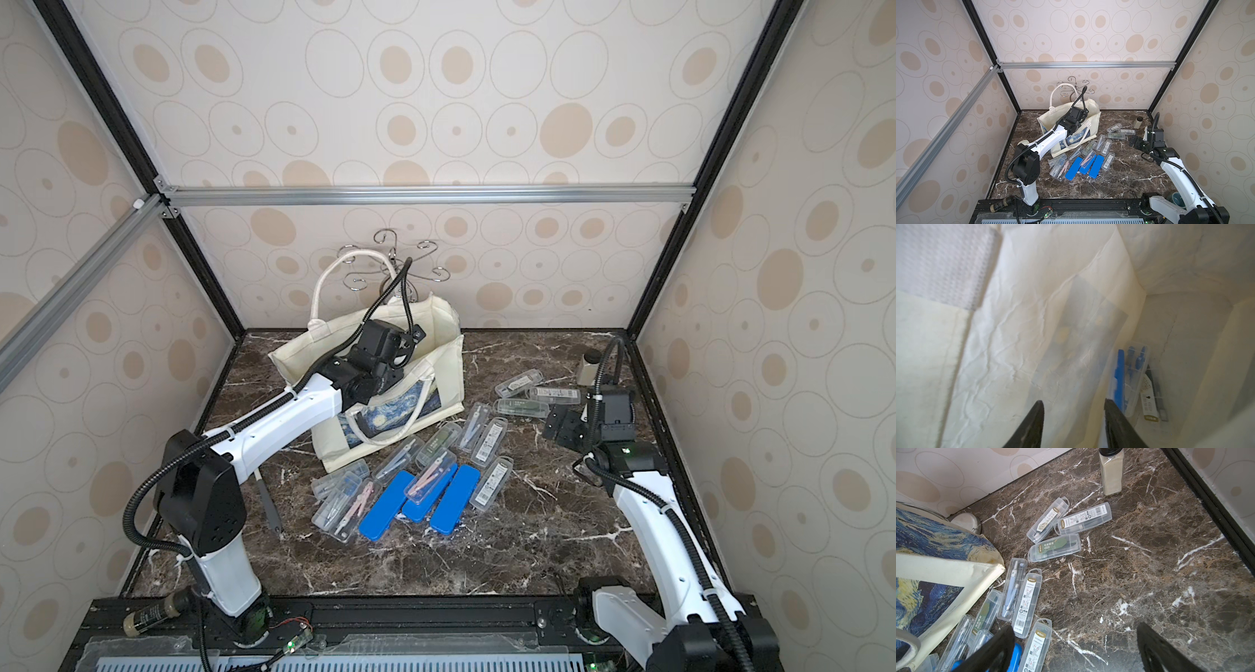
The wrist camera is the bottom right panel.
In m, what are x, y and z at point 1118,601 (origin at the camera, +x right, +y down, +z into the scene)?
(0.085, 0.077, 0.244)

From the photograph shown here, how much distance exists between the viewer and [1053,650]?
256 millimetres

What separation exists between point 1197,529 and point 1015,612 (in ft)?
1.323

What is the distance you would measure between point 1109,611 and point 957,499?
632mm

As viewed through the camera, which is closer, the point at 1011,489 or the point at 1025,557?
the point at 1025,557

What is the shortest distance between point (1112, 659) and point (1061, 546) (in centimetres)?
22.7

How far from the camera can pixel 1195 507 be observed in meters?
0.248

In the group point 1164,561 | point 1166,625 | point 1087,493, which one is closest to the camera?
point 1166,625

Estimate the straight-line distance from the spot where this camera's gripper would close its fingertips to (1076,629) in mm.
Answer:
178

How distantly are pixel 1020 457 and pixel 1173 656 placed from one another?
1.787 feet

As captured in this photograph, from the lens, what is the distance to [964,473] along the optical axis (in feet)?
1.334

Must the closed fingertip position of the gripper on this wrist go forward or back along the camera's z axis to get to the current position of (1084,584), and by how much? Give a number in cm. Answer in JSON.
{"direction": "forward", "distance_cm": 17.6}

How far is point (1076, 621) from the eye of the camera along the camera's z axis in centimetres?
25.6

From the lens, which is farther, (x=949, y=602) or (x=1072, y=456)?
(x=1072, y=456)

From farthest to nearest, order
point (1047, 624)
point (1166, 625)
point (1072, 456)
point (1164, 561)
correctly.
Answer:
point (1072, 456), point (1047, 624), point (1164, 561), point (1166, 625)

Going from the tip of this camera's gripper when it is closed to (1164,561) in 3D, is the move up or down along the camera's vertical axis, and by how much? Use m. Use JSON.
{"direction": "up", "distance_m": 0.047}

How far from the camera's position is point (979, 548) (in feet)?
1.002

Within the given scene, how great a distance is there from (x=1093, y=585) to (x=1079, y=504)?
0.649 ft

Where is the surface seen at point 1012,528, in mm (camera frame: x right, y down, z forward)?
(-184, -85, 372)

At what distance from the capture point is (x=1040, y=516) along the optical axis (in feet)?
1.164

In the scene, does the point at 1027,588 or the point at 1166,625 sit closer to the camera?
the point at 1166,625

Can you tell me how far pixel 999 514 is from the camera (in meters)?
0.406

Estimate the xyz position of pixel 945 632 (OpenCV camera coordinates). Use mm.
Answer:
(-333, 177, 323)

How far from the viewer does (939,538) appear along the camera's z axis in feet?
0.751

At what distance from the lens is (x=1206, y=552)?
0.224 m

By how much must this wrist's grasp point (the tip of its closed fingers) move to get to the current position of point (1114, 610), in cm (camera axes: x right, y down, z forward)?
(7.5, 4.2, 14.7)

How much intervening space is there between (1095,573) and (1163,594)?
0.128 meters
